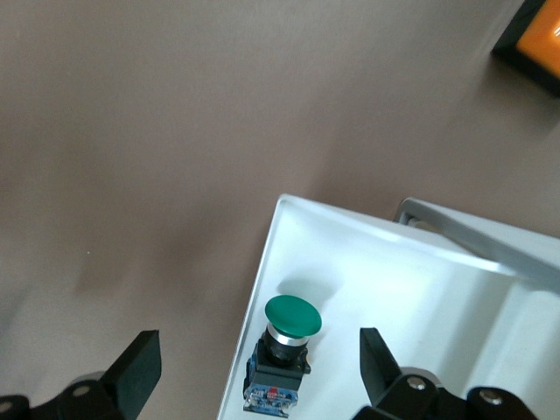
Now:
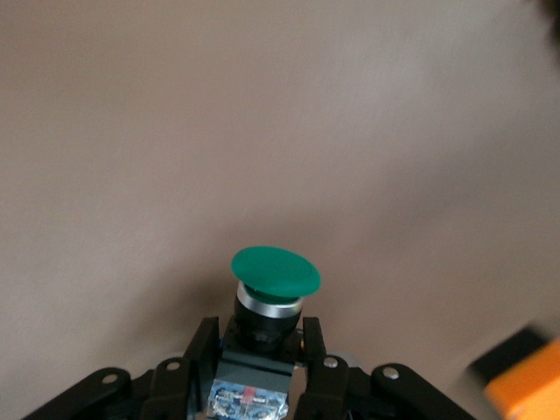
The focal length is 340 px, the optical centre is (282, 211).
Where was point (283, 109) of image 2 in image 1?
out of view
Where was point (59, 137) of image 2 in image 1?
out of view
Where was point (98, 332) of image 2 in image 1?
[88, 184]
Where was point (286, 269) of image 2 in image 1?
moved
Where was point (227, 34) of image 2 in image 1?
out of view
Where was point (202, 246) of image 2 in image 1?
[153, 31]
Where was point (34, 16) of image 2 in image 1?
out of view
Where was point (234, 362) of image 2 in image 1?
moved
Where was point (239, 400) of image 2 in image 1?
moved
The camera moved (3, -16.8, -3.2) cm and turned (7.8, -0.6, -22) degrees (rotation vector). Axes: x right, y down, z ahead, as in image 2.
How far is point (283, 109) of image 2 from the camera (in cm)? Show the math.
In image 1: out of view, so can't triangulate
Estimated depth: about 30.1 cm
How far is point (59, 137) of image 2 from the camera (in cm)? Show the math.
In image 1: out of view, so can't triangulate
Estimated depth: about 31.5 cm
